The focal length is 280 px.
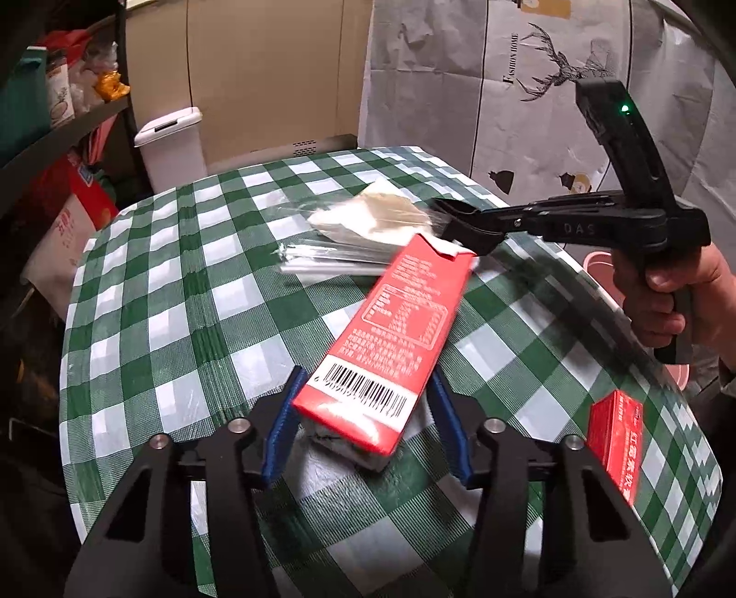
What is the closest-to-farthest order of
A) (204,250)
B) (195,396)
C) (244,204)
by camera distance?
(195,396) → (204,250) → (244,204)

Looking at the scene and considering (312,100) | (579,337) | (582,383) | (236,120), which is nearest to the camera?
(582,383)

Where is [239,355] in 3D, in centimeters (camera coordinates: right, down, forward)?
(-7.3, 3.2, 14.7)

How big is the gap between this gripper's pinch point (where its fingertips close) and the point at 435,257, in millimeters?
66

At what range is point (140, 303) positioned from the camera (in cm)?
16.1

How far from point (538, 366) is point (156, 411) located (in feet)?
0.77

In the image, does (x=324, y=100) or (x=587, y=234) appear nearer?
(x=587, y=234)

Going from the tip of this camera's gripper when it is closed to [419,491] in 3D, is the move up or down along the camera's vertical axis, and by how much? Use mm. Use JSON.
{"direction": "down", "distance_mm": 55}

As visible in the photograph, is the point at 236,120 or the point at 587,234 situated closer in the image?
the point at 587,234

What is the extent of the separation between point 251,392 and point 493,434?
0.385 ft

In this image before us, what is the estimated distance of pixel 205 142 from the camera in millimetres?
750

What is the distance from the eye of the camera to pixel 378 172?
0.32 metres

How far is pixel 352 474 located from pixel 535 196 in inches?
24.37

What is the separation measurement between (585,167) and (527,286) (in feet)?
1.35

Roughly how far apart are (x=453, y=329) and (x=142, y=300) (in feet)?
0.74

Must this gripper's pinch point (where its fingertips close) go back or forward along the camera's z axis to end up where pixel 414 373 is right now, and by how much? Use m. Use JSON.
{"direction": "back", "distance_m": 0.033}

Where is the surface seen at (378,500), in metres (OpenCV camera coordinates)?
(0.004, 0.091, 0.105)

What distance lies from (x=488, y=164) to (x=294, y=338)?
62.2 centimetres

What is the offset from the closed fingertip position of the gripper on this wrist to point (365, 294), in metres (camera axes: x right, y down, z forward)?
(-0.002, -0.038, 0.055)

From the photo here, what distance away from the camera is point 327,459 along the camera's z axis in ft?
0.38

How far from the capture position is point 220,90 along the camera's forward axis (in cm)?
64.4

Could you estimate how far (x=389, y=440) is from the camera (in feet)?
0.27

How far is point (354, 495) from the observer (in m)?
0.11

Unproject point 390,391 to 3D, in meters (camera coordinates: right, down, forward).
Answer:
(0.007, 0.031, 0.093)

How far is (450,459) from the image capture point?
76 millimetres

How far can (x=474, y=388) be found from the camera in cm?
14.7
